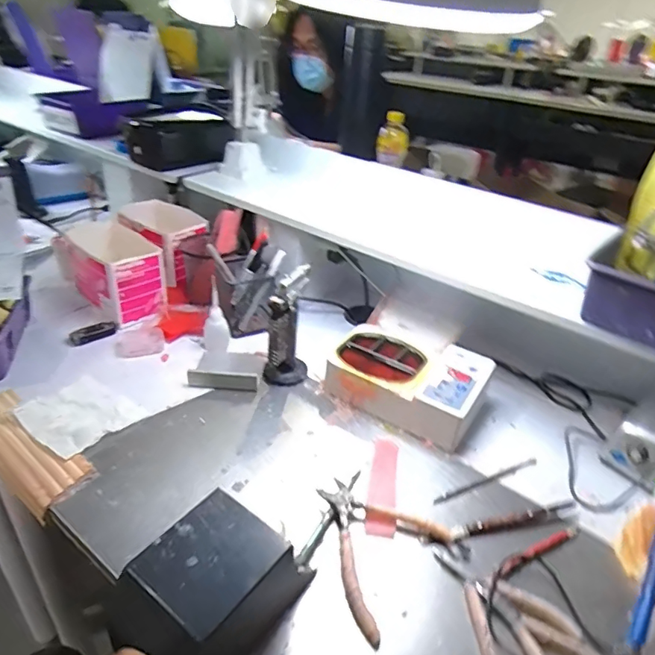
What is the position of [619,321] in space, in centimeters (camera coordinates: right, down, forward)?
(29.5, -0.6, 51.4)

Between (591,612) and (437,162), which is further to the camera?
(437,162)

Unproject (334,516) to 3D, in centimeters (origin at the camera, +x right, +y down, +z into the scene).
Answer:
(0.7, 18.5, 49.9)

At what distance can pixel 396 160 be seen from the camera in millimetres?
1252

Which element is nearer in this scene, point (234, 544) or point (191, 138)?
point (234, 544)

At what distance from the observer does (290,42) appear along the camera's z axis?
5.139 ft

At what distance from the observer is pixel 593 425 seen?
65.0cm

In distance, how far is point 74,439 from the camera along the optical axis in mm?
563

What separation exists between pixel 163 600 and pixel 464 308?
576 mm

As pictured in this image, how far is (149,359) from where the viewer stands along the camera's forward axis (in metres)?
0.702

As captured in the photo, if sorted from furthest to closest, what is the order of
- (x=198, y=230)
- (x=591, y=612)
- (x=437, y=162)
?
(x=437, y=162)
(x=198, y=230)
(x=591, y=612)

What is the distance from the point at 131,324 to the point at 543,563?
61.6 cm

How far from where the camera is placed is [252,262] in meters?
0.749

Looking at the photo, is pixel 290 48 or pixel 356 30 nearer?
pixel 356 30

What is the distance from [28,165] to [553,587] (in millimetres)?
1291

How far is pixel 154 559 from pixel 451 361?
1.319 ft

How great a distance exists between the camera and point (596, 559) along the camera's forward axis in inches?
19.35

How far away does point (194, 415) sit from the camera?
0.618 meters

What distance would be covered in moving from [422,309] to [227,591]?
0.525 meters

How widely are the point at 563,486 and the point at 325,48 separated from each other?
4.644 feet

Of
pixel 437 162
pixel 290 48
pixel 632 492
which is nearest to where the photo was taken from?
pixel 632 492

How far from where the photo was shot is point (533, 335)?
84.5 centimetres

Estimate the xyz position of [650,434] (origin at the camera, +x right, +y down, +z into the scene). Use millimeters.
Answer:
(361, 119, 568)
